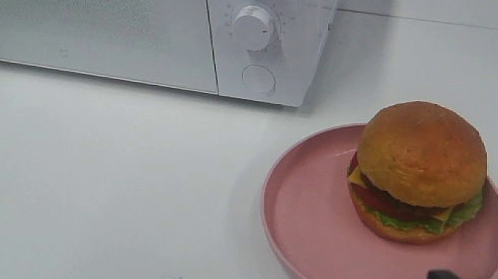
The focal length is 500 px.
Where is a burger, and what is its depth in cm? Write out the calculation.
Location: (418, 165)
Edges: (406, 242), (427, 103)
Size in pixels = √((427 - 406)² + (242 - 103)²) = 141 px
Actual size ≈ 11.5 cm
Distance = focal length × actual size / size in pixels = 500 × 11.5 / 141 = 40.8 cm
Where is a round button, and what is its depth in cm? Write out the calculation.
Location: (258, 79)
Edges: (242, 79), (274, 79)
Size in pixels = 274 - 242 = 32 px
Actual size ≈ 3.4 cm
Distance = focal length × actual size / size in pixels = 500 × 3.4 / 32 = 53.1 cm
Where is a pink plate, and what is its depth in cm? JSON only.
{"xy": [366, 276], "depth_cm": 41.3}
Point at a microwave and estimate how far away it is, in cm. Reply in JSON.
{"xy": [227, 24], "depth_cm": 48.0}
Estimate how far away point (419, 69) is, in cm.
62.0
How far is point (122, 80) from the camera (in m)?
0.587
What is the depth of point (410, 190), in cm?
38.5
